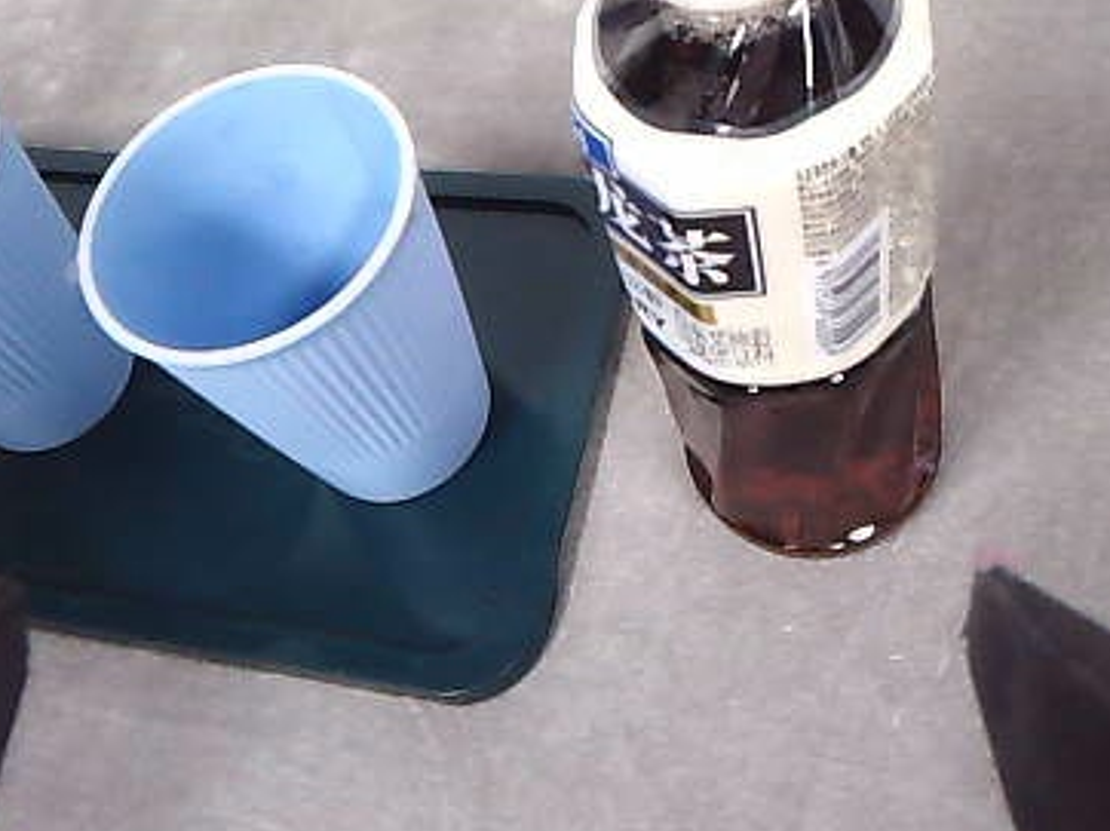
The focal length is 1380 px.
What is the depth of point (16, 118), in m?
0.51
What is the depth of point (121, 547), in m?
0.40
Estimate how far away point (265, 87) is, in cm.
33.9
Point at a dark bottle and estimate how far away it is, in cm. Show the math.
Position in the image: (765, 216)
Endpoints: (594, 170), (935, 161)
Size in pixels = sqrt((935 - 594)^2 + (170 - 161)^2) = 341 px
Real size: about 5.8 cm
Distance = focal length * real size / size in pixels = 1380 * 5.8 / 341 = 23.5 cm
